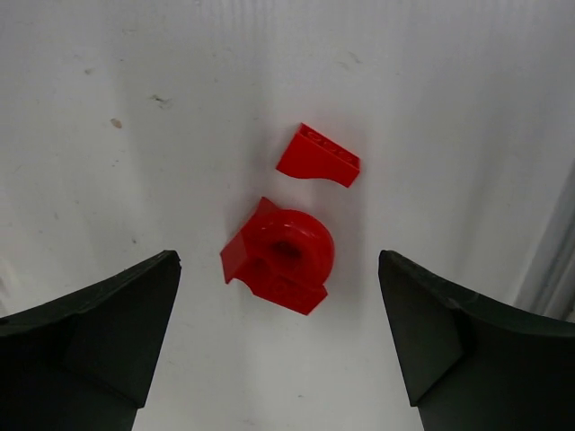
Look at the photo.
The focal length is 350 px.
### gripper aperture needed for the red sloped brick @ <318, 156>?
Close to 1.9 centimeters.

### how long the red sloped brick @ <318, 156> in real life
It comes to about 3.1 centimeters.

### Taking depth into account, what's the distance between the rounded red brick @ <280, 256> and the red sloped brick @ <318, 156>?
4.8 centimeters

